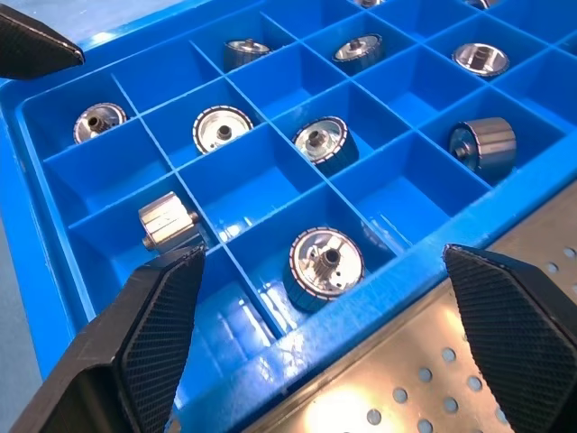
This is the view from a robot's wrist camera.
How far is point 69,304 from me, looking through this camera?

131 millimetres

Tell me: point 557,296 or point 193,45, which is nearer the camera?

point 557,296

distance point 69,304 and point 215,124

124 millimetres

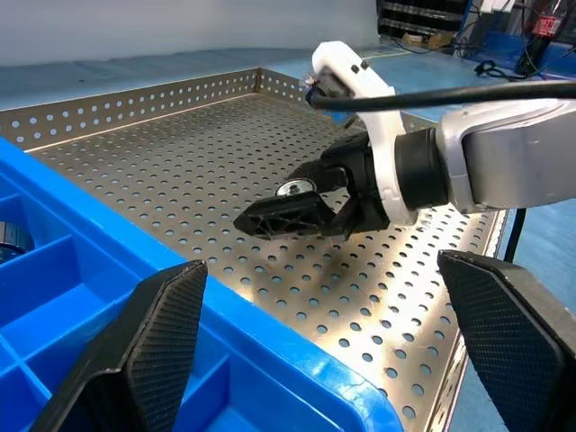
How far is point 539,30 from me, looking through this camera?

1060 millimetres

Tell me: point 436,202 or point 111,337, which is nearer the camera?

point 111,337

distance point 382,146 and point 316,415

141 millimetres

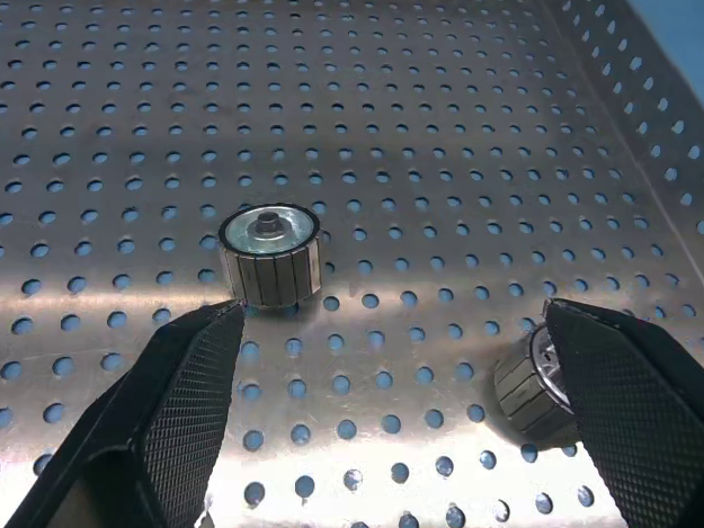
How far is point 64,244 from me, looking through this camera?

213 millimetres

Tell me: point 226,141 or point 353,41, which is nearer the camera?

point 226,141

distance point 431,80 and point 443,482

254 millimetres

